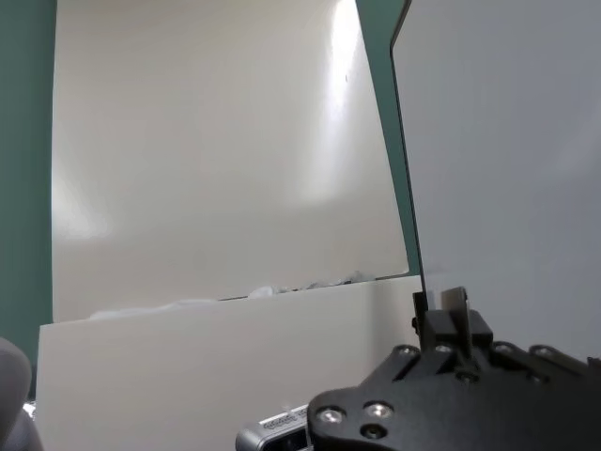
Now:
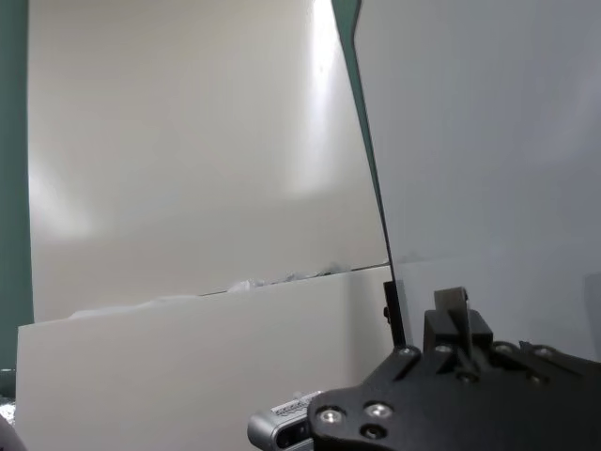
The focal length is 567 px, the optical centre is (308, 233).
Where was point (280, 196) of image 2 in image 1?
[301, 204]
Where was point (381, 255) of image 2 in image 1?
[402, 264]
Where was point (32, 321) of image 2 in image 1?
[52, 321]
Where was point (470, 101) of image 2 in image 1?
[531, 115]
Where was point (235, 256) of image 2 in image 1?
[255, 261]
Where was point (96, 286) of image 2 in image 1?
[116, 288]
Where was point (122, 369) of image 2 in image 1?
[143, 372]
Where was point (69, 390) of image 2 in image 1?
[89, 391]
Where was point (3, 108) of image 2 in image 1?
[27, 108]
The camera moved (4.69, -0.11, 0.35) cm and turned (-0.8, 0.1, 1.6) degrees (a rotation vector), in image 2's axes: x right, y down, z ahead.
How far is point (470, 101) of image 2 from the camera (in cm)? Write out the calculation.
Same point in image 1: (531, 115)
Lens distortion: small
Corrected for the turn = (531, 115) rotated by (0.8, -0.1, -1.6) degrees = (527, 101)
Parallax in x = 527 - 470 = 57 px
Pixels from centre = 527 - 308 = 219 px
Depth = (focal length · move right - pixels from centre · move ahead) / parallax = (567 · 4.69 - 219 · 0.35) / 57 = (2659.23 - 76.65) / 57 = 2582.58 / 57 = 45.3 cm
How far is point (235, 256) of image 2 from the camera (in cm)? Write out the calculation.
Same point in image 1: (255, 261)
Lens distortion: small
Corrected for the turn = (255, 261) rotated by (0.8, -0.1, -1.6) degrees = (255, 255)
Parallax in x = 255 - 235 = 20 px
Pixels from centre = 255 - 308 = -53 px
Depth = (focal length · move right - pixels from centre · move ahead) / parallax = (567 · 4.69 - (-53) · 0.35) / 20 = (2659.23 - (-18.55)) / 20 = 2677.78 / 20 = 133.9 cm
